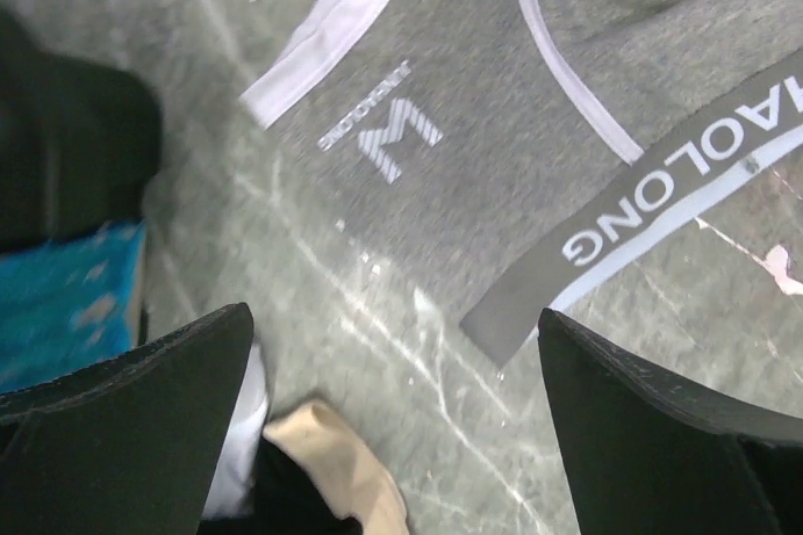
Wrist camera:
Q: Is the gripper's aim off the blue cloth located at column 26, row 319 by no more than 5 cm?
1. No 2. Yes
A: 1.
